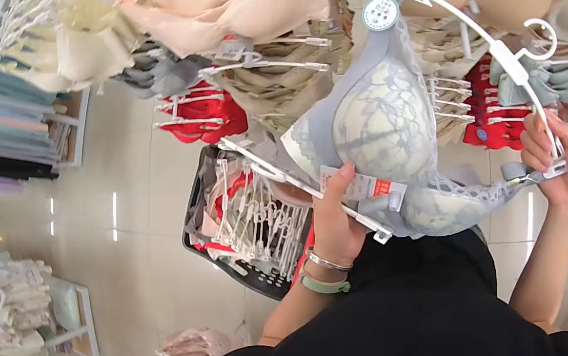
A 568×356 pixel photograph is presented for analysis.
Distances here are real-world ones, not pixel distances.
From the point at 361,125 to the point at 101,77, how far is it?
580 mm

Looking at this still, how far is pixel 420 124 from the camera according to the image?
26.3cm

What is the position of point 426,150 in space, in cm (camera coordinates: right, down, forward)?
(13.0, -2.6, 26.8)

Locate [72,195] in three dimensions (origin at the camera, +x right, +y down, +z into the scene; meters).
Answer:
(-1.460, 0.108, 1.819)

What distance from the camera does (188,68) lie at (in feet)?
2.605

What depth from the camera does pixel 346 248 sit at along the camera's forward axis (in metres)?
0.337

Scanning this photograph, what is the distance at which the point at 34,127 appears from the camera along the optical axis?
1.211 m

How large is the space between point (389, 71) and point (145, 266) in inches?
69.10

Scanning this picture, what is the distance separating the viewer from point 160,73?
2.484 ft

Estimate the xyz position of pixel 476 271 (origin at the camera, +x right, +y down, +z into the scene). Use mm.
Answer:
(286, 138, 393)

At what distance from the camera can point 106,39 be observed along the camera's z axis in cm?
47.2

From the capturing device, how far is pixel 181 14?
15.36 inches

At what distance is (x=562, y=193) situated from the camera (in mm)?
241

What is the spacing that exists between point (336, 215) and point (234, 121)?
84.2cm

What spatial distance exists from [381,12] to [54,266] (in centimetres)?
259.6

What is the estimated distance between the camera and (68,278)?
1766 mm

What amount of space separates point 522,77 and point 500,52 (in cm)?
3.2

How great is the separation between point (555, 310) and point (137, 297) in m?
1.901
